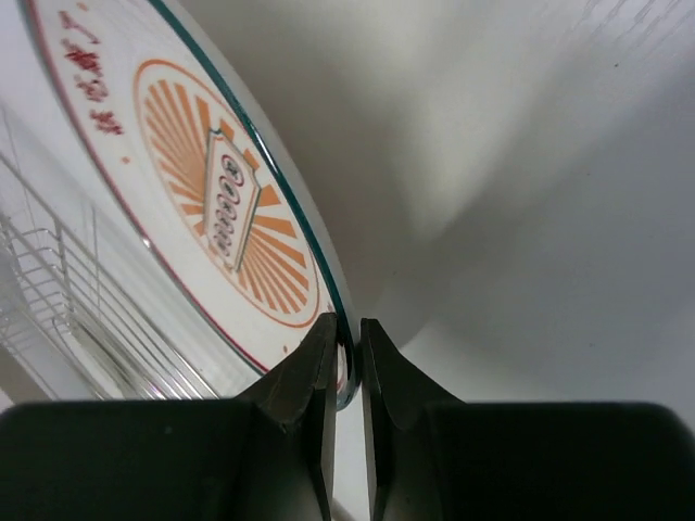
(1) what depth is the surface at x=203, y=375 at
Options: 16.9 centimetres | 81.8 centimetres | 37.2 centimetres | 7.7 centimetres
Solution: 37.2 centimetres
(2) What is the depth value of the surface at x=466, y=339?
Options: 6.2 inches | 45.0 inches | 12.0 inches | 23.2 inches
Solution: 6.2 inches
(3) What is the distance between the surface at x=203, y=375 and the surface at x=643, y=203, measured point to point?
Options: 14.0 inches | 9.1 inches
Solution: 14.0 inches
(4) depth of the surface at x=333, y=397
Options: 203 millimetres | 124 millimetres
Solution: 124 millimetres
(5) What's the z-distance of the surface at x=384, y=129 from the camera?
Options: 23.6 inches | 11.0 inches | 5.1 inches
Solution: 5.1 inches
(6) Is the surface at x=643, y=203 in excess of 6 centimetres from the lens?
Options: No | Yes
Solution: Yes
